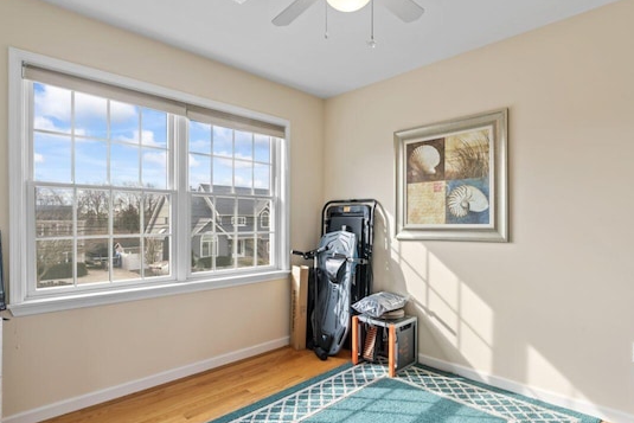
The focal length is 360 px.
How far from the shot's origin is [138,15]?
2.57 meters

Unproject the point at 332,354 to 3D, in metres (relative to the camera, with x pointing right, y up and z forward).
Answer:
(0.15, -1.37, 3.44)

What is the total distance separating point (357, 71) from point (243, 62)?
1.04m

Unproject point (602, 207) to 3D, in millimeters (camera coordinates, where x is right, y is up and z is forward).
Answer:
(1853, 22, 2313)

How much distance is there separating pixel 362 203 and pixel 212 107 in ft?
5.48

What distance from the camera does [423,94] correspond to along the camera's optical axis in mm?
3276

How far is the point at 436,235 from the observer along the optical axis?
313cm

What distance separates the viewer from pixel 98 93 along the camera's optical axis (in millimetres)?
2648

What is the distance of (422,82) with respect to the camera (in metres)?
3.29

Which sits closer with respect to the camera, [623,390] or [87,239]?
[623,390]

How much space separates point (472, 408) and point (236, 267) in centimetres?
229

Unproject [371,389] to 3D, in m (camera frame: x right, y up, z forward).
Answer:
(0.42, -1.36, 2.74)

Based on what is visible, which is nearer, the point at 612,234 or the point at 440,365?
the point at 612,234

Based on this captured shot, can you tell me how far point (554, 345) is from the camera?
8.14ft

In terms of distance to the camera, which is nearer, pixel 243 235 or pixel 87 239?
pixel 87 239

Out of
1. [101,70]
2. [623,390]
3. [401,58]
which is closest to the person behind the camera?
[623,390]

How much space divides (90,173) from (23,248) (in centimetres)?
65

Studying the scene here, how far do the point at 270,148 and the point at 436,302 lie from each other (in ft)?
7.26

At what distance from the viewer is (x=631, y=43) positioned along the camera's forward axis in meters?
2.23

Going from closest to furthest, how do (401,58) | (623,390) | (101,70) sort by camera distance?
1. (623,390)
2. (101,70)
3. (401,58)

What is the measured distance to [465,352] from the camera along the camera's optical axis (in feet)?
9.66

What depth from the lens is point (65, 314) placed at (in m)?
2.48

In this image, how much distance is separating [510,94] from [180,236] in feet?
9.34
